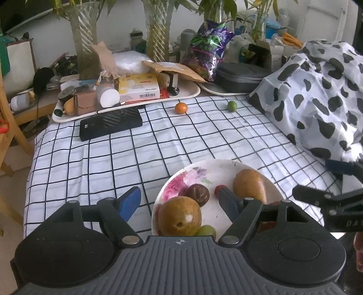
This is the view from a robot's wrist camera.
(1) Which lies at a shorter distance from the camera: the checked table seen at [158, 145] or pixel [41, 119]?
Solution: the checked table seen at [158, 145]
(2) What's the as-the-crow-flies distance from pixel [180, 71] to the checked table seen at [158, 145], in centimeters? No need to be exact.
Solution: 21 centimeters
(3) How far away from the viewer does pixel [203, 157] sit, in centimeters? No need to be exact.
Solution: 31 centimeters
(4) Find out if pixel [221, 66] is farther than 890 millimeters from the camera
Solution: no
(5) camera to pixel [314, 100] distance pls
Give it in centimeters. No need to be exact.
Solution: 38 centimeters
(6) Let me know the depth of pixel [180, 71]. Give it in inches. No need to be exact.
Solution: 16 inches
